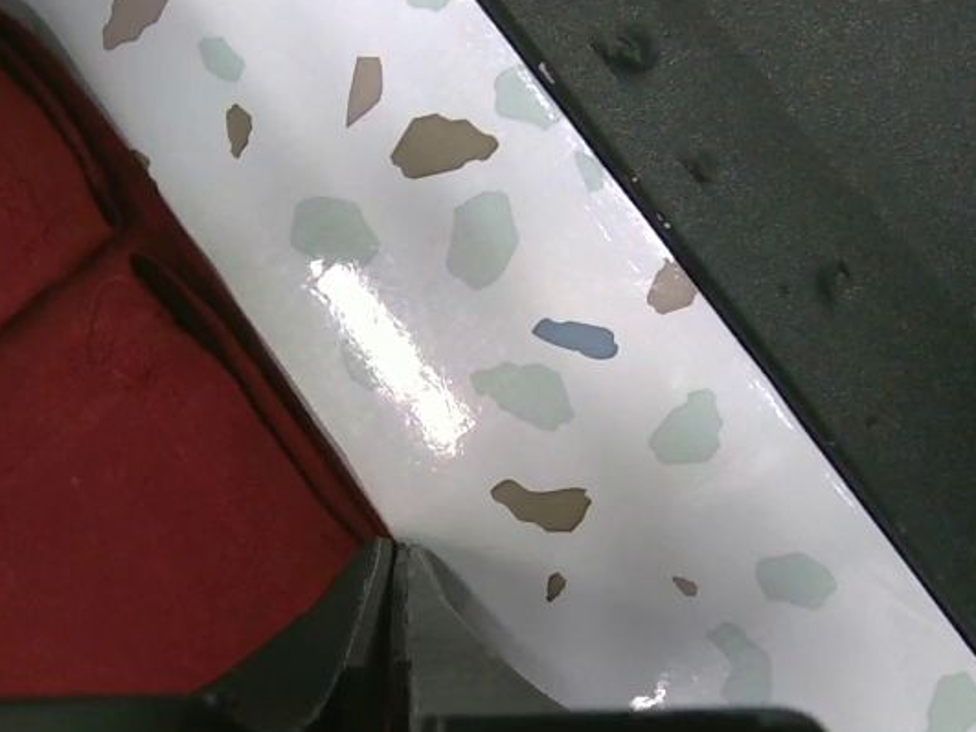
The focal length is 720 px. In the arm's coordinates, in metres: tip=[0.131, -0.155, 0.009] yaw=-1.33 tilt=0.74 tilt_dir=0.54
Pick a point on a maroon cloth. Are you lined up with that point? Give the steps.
Maroon cloth: pixel (89, 501)
Going straight down, the gripper lands at: (399, 552)
Offset right in the picture ≈ -0.073 m
Offset up in the picture ≈ 0.006 m
Picture right, in the arm's axes = (cos(yaw), sin(yaw)) = (cos(-1.33), sin(-1.33)) = (0.238, -0.971)
Picture up, in the arm's axes = (-sin(yaw), cos(yaw)) = (0.971, 0.238)
Move = offset right × picture right + offset up × picture up = -0.073 × (0.238, -0.971) + 0.006 × (0.971, 0.238) = (-0.012, 0.072) m
Goal = tip + move = (0.131, -0.155) + (-0.012, 0.072) = (0.119, -0.083) m
Distance to move = √((-0.012)² + 0.072²) = 0.073 m
Lined up (within 0.02 m)? 0.073 ≥ 0.02, so no
